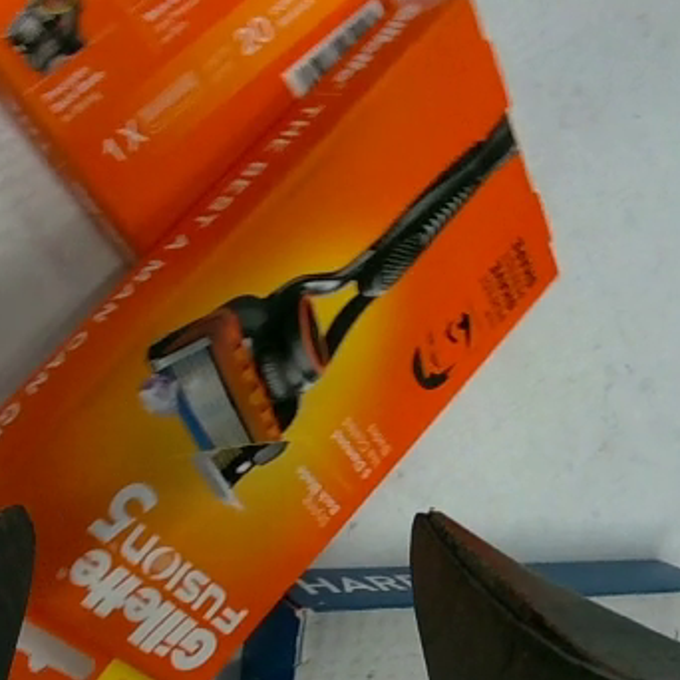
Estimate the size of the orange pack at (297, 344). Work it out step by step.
Real size: about 17.7 cm
Edges: (32, 620), (508, 125)
Apparent size = sqrt((508 - 32)^2 + (620 - 125)^2) = 687 px
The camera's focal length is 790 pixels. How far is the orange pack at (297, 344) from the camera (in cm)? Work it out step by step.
Depth = focal length * real size / apparent size = 790 * 17.7 / 687 = 20.4 cm
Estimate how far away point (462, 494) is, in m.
0.280
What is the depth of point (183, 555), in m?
0.206
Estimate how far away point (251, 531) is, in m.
0.215
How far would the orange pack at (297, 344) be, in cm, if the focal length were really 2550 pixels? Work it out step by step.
Depth = focal length * real size / apparent size = 2550 * 17.7 / 687 = 65.7 cm
